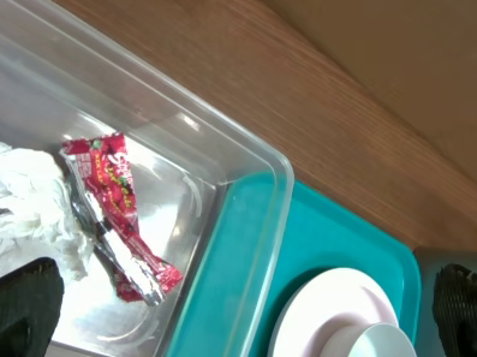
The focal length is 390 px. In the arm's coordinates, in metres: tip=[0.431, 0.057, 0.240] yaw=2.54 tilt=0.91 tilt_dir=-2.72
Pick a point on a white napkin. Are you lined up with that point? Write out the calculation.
White napkin: at (15, 183)
Where the gripper would land, going straight down: (69, 261)
Offset right in the picture ≈ -0.041 m
Offset up in the picture ≈ 0.052 m
Picture right, in the arm's axes = (cos(yaw), sin(yaw)) = (cos(2.54), sin(2.54)) = (-0.824, 0.566)
Picture up, in the arm's axes = (-sin(yaw), cos(yaw)) = (-0.566, -0.824)
Move = offset right × picture right + offset up × picture up = -0.041 × (-0.824, 0.566) + 0.052 × (-0.566, -0.824) = (0.004, -0.066) m
Target = tip + move = (0.431, 0.057) + (0.004, -0.066) = (0.435, -0.009) m
Length of the move = √(0.004² + (-0.066)²) = 0.066 m
Lined up (within 0.02 m)? 0.066 ≥ 0.02, so no
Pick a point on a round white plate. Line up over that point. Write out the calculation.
Round white plate: at (340, 301)
Where the gripper would land, going straight down: (69, 261)
Offset right in the picture ≈ 0.281 m
Offset up in the picture ≈ -0.041 m
Picture right, in the arm's axes = (cos(yaw), sin(yaw)) = (cos(2.54), sin(2.54)) = (-0.824, 0.566)
Picture up, in the arm's axes = (-sin(yaw), cos(yaw)) = (-0.566, -0.824)
Move = offset right × picture right + offset up × picture up = 0.281 × (-0.824, 0.566) + (-0.041) × (-0.566, -0.824) = (-0.208, 0.193) m
Target = tip + move = (0.431, 0.057) + (-0.208, 0.193) = (0.223, 0.250) m
Length of the move = √((-0.208)² + 0.193²) = 0.284 m
Lined up before the move (within 0.02 m)? 0.284 ≥ 0.02, so no
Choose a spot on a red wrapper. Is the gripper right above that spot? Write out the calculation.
Red wrapper: at (100, 153)
Where the gripper would land, going straight down: (69, 261)
Offset right in the picture ≈ 0.010 m
Offset up in the picture ≈ 0.079 m
Picture right, in the arm's axes = (cos(yaw), sin(yaw)) = (cos(2.54), sin(2.54)) = (-0.824, 0.566)
Picture up, in the arm's axes = (-sin(yaw), cos(yaw)) = (-0.566, -0.824)
Move = offset right × picture right + offset up × picture up = 0.010 × (-0.824, 0.566) + 0.079 × (-0.566, -0.824) = (-0.053, -0.059) m
Target = tip + move = (0.431, 0.057) + (-0.053, -0.059) = (0.378, -0.002) m
Length of the move = √((-0.053)² + (-0.059)²) = 0.079 m
Lined up (within 0.02 m)? 0.079 ≥ 0.02, so no
